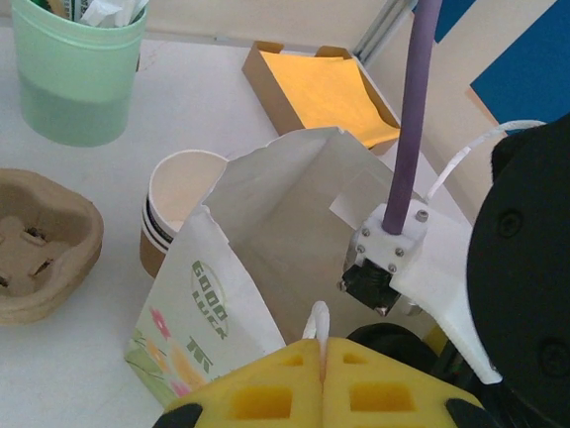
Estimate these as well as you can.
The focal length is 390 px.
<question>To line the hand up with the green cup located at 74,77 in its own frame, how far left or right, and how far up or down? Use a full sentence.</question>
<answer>To center the green cup located at 74,77 on the tool axis, the gripper moves 22.7 centimetres left and 3.2 centimetres up.</answer>
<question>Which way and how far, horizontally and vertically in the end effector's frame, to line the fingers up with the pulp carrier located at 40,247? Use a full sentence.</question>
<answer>The alignment correction needed for the pulp carrier located at 40,247 in the gripper's own frame is 23.6 centimetres left and 9.2 centimetres down.</answer>
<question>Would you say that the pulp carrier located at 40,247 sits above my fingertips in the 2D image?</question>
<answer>Yes.</answer>
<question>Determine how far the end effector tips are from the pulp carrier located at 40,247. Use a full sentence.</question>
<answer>Measured from the fingertips, the pulp carrier located at 40,247 is 32.9 centimetres away.</answer>
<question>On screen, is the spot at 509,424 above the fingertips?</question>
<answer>No.</answer>
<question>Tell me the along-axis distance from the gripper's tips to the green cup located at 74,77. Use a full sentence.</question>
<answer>The approach-axis offset between the TCP and the green cup located at 74,77 is 30.3 centimetres.</answer>
